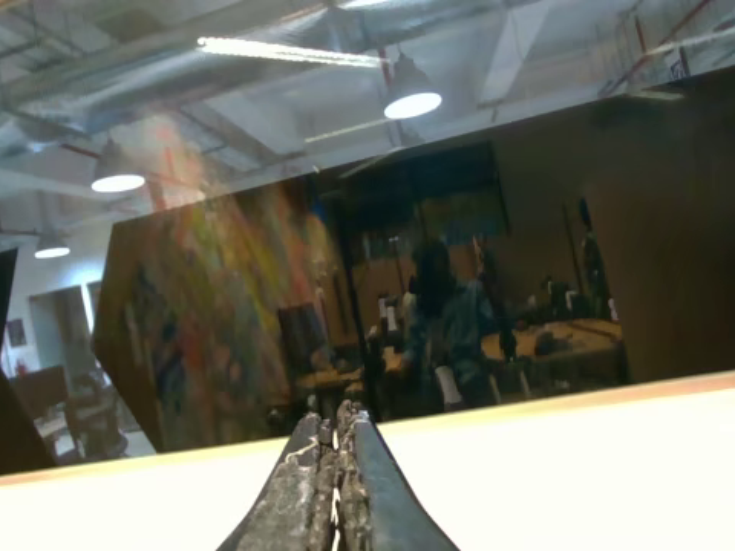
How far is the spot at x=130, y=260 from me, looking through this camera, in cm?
88.7 centimeters
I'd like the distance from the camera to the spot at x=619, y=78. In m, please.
0.774 meters
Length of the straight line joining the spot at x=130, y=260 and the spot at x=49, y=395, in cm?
31.6 centimeters
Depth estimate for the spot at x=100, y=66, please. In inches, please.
35.0 inches
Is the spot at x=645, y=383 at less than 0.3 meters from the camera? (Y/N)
N
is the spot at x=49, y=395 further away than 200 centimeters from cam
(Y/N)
N
